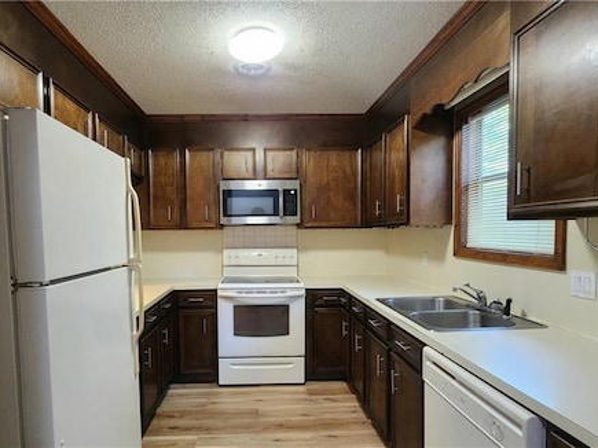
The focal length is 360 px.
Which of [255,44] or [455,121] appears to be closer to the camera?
[255,44]

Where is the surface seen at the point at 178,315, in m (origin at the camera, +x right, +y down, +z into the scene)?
(-1.08, 0.81, 3.13)

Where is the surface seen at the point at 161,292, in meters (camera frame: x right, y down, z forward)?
(-1.10, 0.54, 2.80)

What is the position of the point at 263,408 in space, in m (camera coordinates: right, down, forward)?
(-0.29, 1.43, 2.79)

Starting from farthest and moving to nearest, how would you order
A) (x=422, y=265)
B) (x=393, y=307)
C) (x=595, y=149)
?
(x=422, y=265) > (x=393, y=307) > (x=595, y=149)

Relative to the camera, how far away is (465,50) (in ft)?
6.29

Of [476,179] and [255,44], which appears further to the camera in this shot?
[476,179]

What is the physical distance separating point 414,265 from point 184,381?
2265 mm

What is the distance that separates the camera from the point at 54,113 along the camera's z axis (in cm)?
176

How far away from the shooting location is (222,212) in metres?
3.36

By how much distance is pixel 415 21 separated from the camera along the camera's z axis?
6.34ft

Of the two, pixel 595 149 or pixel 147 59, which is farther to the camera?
pixel 147 59

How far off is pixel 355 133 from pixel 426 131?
103cm

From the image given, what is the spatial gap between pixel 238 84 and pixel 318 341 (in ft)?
7.34

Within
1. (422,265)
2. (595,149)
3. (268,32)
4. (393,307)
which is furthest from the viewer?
(422,265)

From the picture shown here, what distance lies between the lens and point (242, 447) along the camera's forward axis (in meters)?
2.31

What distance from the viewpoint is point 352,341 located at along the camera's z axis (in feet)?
10.0

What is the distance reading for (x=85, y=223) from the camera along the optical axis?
1.25 meters

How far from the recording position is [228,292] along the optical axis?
3.10 m

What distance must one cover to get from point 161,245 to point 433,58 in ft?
9.43

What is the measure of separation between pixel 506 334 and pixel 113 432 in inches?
68.3

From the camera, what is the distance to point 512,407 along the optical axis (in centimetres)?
113

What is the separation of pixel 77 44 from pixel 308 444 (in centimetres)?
280
